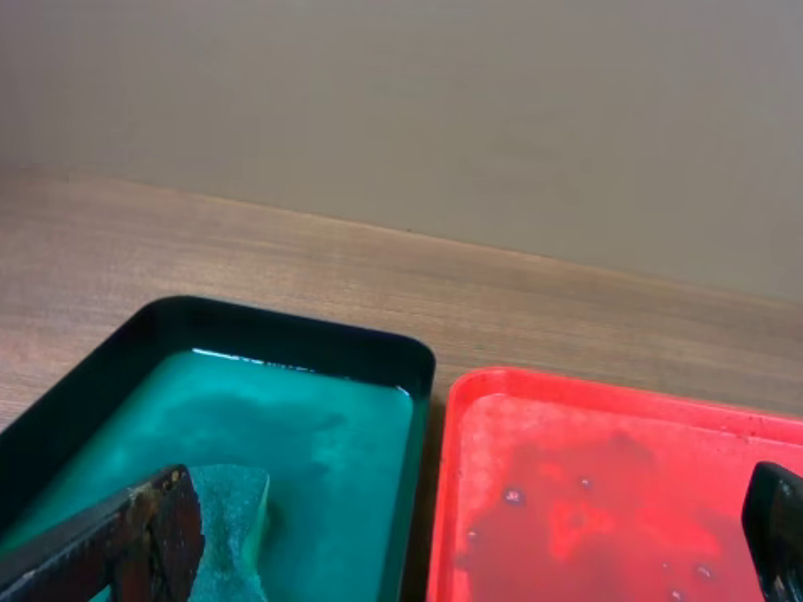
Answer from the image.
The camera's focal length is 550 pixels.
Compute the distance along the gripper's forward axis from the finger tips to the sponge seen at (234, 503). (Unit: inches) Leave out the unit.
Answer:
4.7
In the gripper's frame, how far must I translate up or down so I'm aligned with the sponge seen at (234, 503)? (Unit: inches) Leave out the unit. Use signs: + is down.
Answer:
5.1
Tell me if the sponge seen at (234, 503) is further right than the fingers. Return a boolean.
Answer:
False
